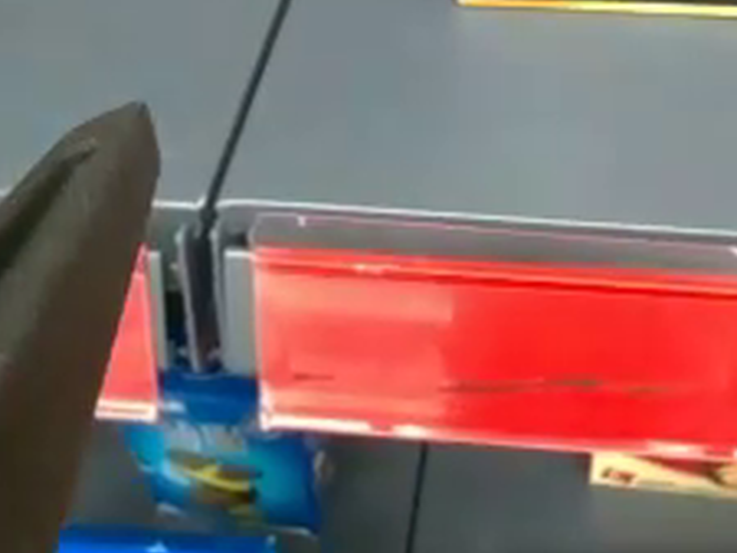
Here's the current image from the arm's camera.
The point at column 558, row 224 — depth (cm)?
Its depth is about 21.7 centimetres.
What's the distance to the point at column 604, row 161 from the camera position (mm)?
About 228 millimetres.
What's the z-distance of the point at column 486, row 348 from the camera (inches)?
Approximately 8.9 inches.
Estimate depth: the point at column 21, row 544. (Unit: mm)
Roughly 93 millimetres from the viewpoint.
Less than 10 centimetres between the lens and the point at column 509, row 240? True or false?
False.
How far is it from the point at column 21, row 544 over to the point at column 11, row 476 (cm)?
Straight line: 0.6 centimetres.
